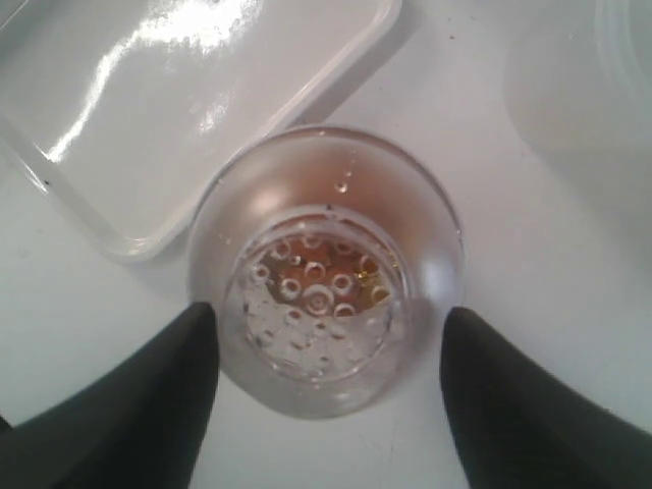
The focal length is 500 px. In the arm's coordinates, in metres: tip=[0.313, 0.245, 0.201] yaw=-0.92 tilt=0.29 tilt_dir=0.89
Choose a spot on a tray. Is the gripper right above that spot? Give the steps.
Tray: at (132, 97)
Where the gripper would land: (343, 253)
Gap right in the picture ~ -0.129 m
Gap up in the picture ~ 0.093 m
Picture right, in the arm's axes = (cos(yaw), sin(yaw)) = (cos(-0.92), sin(-0.92)) = (0.606, -0.796)
Picture up, in the arm's axes = (-sin(yaw), cos(yaw)) = (0.796, 0.606)
Move = gap right * picture right + gap up * picture up = -0.129 * (0.606, -0.796) + 0.093 * (0.796, 0.606) = (-0.004, 0.159) m
Target = tip + move = (0.313, 0.245) + (-0.004, 0.159) = (0.309, 0.404) m
Length of the move = sqrt((-0.004)**2 + 0.159**2) = 0.159 m
Lined up (within 0.02 m)? 0.159 >= 0.02, so no
